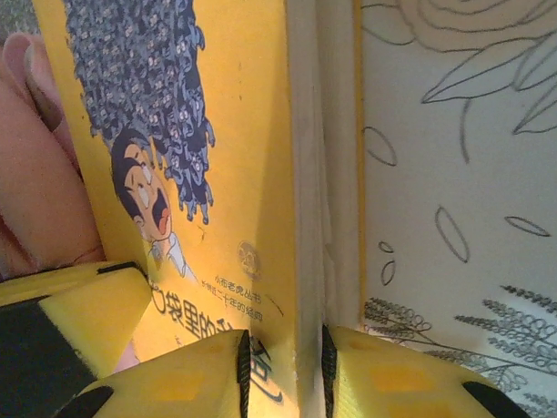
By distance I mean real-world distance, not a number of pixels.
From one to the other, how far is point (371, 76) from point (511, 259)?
47 mm

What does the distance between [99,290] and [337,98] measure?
0.353 feet

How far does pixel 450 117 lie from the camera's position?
0.224 ft

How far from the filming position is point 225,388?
2.45 inches

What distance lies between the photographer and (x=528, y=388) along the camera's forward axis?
75 millimetres

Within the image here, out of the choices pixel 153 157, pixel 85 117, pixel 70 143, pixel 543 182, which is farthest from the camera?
pixel 70 143

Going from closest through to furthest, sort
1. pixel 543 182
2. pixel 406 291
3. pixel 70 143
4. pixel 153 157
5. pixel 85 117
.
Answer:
1. pixel 543 182
2. pixel 406 291
3. pixel 153 157
4. pixel 85 117
5. pixel 70 143

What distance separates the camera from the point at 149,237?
137 millimetres

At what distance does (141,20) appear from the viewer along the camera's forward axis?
9.7 cm

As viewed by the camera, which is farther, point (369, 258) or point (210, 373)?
point (369, 258)

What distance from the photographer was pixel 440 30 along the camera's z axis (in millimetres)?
65

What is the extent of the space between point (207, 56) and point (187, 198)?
4.2cm

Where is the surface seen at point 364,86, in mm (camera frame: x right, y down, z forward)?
(19, -27, 78)

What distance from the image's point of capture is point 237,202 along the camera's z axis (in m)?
0.090

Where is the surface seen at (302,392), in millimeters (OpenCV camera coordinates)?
(6, 49, 94)

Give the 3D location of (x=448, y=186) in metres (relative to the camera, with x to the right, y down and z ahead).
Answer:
(0.035, -0.005, 0.073)

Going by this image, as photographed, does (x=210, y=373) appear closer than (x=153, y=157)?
Yes

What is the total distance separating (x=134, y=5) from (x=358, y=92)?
0.068 meters

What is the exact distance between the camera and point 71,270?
16.3cm

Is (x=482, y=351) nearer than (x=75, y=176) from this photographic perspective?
Yes

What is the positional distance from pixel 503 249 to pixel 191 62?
0.081 m

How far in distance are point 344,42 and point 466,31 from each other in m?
0.023

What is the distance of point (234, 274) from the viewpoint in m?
0.101
